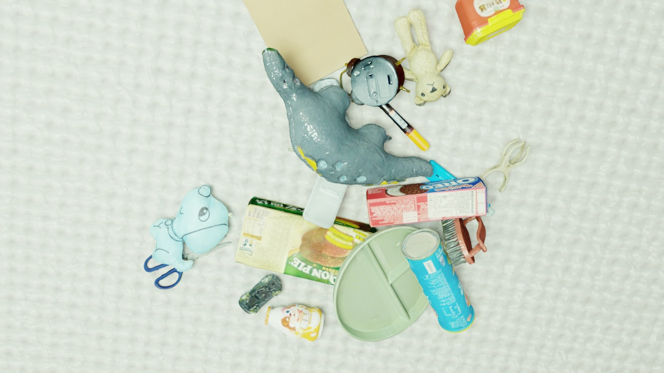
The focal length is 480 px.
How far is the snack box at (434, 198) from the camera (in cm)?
84.5
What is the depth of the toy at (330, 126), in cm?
78.4
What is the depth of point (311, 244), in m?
0.835
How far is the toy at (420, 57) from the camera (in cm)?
79.3
